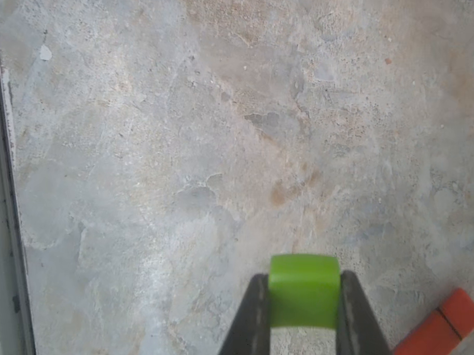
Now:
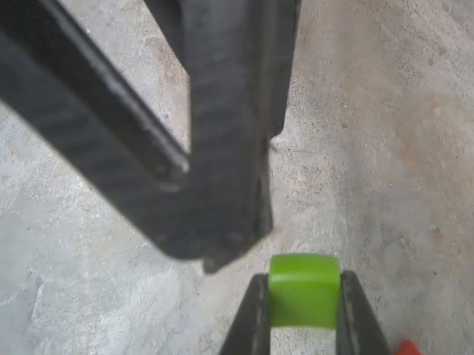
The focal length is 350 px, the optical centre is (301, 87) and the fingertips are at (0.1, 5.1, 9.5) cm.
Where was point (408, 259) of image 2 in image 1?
[460, 206]
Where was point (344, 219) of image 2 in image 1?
[388, 164]
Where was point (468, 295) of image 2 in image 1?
out of view
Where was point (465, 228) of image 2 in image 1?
out of view
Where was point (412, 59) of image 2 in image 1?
out of view
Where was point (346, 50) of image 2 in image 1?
out of view
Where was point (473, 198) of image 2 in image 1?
out of view
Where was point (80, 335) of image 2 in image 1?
[124, 276]
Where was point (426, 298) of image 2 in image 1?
out of view
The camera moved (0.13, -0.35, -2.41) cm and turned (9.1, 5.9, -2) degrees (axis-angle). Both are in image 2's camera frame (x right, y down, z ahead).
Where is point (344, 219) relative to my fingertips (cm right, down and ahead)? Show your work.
Same point in image 1: (388, 164)
Lens distortion: small
Corrected for the turn = (388, 164) rotated by (-9.1, -5.9, 2) degrees = (350, 225)
Disparity in x = 350 − 344 = 6 px, too small to triangulate
Depth by eye ≈ 21.9 cm
Right of the camera ≈ 2.7 cm
Down from the camera ≈ 7.7 cm
Offset = (right, down, depth) − fingertips = (2.7, 7.7, 21.9) − (0.1, 5.1, 9.5) = (2.6, 2.6, 12.4) cm
Would closing now pinch that exact spot? no
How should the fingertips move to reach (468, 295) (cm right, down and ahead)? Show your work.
Same point in image 1: out of view, so can't triangulate
Depth by eye ≈ 21.9 cm
Right of the camera ≈ 10.5 cm
Down from the camera ≈ 12.1 cm
Offset = (right, down, depth) − fingertips = (10.5, 12.1, 21.9) − (0.1, 5.1, 9.5) = (10.4, 7.0, 12.4) cm
Would closing now pinch that exact spot? no
